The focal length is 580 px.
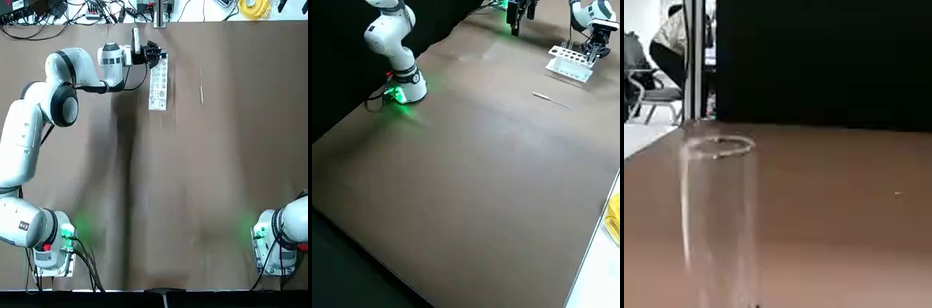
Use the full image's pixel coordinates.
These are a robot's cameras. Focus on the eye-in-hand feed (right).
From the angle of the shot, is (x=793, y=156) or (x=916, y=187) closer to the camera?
(x=916, y=187)

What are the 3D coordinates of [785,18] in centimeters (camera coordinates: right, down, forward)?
(1.8, -30.6, 130.7)

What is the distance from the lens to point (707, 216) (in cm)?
13.5

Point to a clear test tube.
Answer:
(719, 267)

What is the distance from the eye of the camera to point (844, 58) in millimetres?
1311

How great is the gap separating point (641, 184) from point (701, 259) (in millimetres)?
656

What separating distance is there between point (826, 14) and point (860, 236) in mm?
795

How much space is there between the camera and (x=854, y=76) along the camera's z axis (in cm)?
131.8

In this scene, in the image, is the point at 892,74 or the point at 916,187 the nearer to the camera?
the point at 916,187

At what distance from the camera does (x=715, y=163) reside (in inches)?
5.23

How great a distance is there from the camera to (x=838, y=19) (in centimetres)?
129.5

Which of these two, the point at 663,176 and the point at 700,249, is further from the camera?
the point at 663,176

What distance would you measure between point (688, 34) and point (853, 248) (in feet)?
2.768

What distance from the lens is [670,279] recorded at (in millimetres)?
482

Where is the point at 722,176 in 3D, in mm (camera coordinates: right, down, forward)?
(-13, 5, 133)

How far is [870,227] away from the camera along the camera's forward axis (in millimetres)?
637

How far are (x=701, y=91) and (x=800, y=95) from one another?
22.9 cm

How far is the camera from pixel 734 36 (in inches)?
52.27
